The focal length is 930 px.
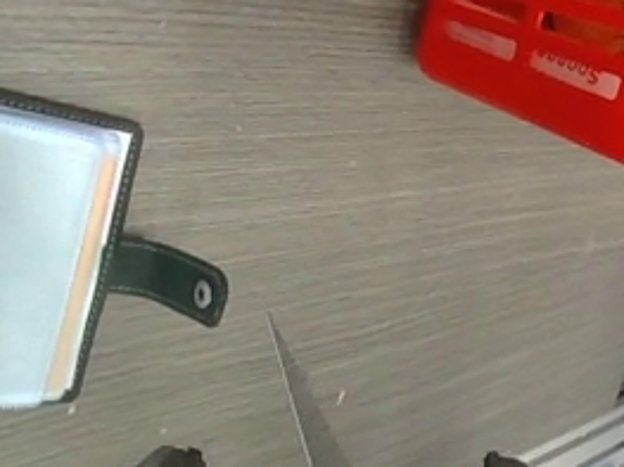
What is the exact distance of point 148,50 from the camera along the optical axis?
1.067ft

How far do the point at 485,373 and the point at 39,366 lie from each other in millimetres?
321

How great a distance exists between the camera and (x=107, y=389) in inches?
14.06

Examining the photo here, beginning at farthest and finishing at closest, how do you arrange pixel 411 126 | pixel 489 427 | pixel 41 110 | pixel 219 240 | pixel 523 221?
pixel 489 427 → pixel 523 221 → pixel 411 126 → pixel 219 240 → pixel 41 110

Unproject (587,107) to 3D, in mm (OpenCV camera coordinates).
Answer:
(103, -46, 349)

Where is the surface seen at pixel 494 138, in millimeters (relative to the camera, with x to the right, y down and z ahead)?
(95, -48, 490)

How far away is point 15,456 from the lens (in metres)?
0.335

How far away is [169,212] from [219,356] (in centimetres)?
7.4

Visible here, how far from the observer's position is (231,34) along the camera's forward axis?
1.141 feet

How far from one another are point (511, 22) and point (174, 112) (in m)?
0.138

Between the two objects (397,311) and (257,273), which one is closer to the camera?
(257,273)

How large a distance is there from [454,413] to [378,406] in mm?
82

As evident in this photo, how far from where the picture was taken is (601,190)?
23.51 inches

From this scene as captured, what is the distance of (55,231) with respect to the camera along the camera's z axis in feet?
1.010

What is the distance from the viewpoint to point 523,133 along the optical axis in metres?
0.509

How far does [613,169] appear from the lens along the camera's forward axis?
1.971ft

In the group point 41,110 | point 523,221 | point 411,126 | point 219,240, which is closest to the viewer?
point 41,110

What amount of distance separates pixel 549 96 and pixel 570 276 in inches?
10.58

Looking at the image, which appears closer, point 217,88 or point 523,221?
point 217,88

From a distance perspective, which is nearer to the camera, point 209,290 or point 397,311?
point 209,290

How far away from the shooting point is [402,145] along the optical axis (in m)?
0.438

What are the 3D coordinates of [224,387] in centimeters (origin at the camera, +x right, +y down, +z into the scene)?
(-3.8, 6.7, 40.2)

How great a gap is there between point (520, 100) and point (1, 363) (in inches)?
8.56
